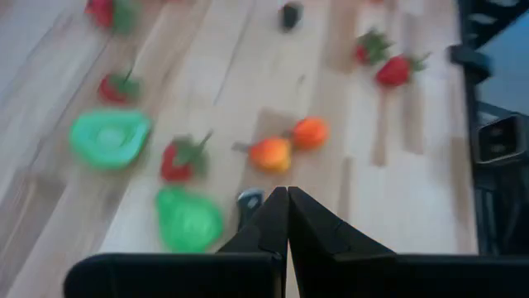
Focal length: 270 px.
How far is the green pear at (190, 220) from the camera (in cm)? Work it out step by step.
Real span ≈ 4.7 cm
Endpoints: (159, 220), (221, 220)
Span in the image = 221 - 159 = 62 px
Depth = focal length * real span / span in the image = 270 * 4.7 / 62 = 20.5 cm
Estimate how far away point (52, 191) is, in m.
0.21
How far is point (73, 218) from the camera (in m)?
0.20
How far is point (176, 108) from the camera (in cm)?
25.0
